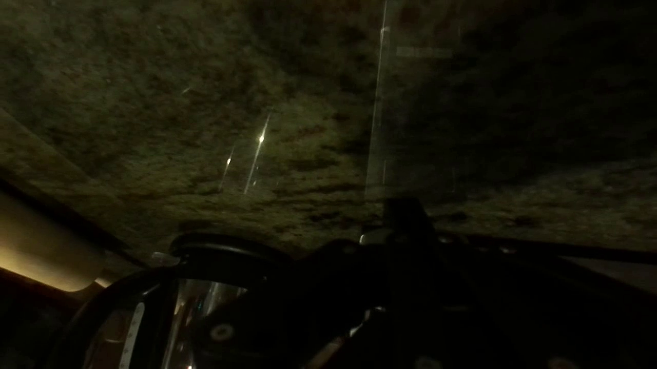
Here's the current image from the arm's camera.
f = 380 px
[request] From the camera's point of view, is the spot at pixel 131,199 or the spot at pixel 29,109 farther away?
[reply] the spot at pixel 131,199
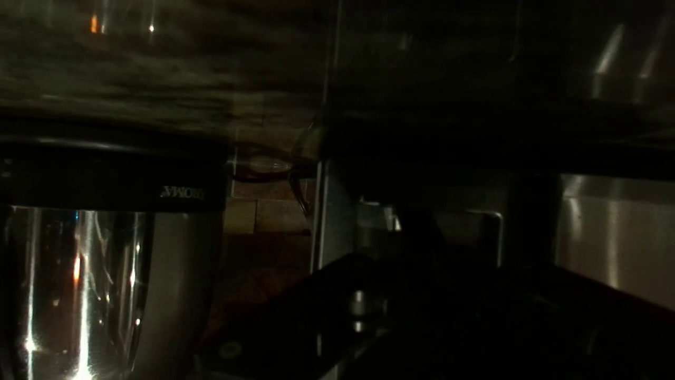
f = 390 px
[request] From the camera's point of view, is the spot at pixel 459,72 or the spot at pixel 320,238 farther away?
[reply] the spot at pixel 320,238
